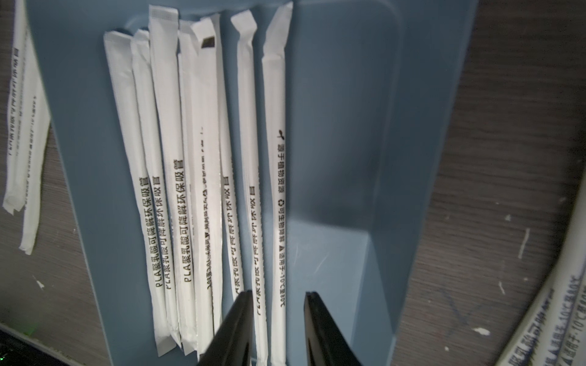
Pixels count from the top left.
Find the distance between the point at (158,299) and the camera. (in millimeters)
About 167 millimeters from the camera.
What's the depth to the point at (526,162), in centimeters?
9.6 centimeters from the camera.
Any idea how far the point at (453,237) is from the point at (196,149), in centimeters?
approx 15.5 centimeters
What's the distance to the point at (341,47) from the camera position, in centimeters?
Roughly 9.8 centimeters.
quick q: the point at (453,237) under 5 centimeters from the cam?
No.
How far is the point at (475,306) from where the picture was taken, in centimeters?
The point at (475,306) sits about 11.8 centimeters away.
